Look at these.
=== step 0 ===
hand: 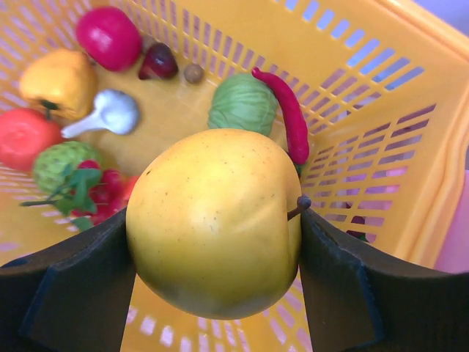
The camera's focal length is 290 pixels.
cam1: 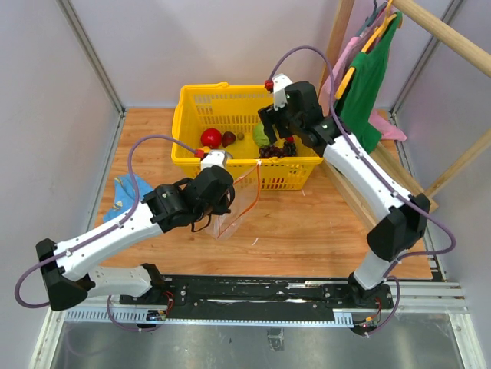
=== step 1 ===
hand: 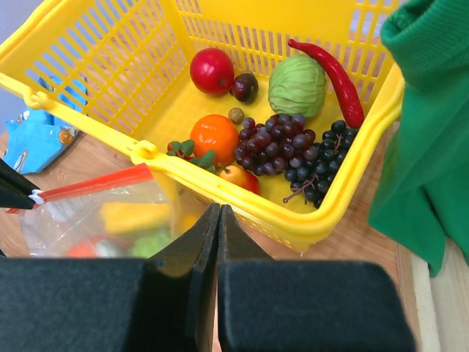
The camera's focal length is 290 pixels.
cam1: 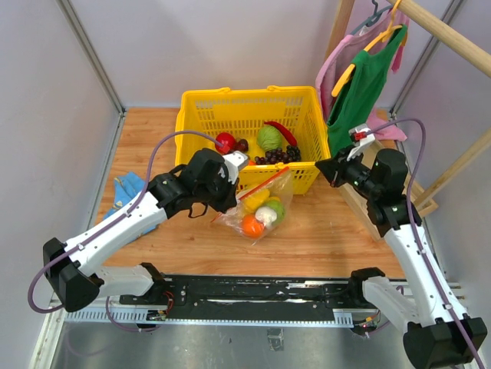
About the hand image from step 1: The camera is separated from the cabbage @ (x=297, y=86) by 393 mm.
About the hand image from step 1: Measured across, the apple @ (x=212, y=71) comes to 79 mm.
